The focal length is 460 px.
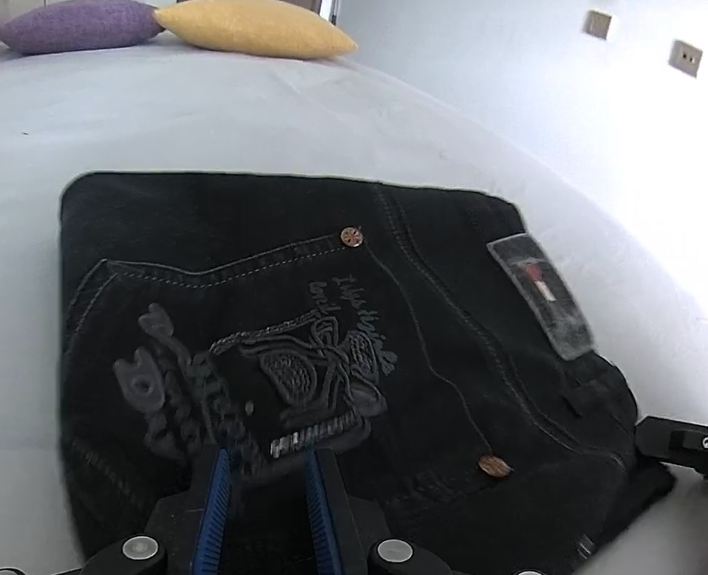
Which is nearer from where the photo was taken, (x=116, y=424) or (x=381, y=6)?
(x=116, y=424)

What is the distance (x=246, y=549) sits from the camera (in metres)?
0.102

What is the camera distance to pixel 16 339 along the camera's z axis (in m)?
0.174

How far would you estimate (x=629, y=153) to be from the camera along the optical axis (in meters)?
1.295

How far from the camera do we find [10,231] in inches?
9.42

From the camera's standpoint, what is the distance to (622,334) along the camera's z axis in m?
0.327

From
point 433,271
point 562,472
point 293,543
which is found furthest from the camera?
point 433,271

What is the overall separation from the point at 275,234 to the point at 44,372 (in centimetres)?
12.3

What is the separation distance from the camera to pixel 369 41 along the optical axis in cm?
274.9

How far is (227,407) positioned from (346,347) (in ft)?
0.175

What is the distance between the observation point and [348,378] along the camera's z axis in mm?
159

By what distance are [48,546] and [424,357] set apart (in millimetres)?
155

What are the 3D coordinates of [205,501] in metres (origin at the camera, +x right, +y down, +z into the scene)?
(-0.030, 0.044, 0.085)

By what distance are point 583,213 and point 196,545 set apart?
0.590m

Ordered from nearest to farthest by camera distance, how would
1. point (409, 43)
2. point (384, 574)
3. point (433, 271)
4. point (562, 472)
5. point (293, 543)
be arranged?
1. point (384, 574)
2. point (293, 543)
3. point (562, 472)
4. point (433, 271)
5. point (409, 43)

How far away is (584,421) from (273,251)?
15.9cm

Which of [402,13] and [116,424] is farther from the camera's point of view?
[402,13]

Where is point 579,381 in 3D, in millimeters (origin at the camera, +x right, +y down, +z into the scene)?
(112, 41, 205)

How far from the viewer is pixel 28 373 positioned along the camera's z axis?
161mm

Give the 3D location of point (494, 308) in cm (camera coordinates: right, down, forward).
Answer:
(7.1, 0.9, 22.6)

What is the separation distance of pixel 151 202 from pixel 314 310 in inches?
3.85

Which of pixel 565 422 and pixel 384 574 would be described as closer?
pixel 384 574

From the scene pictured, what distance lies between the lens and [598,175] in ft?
4.651
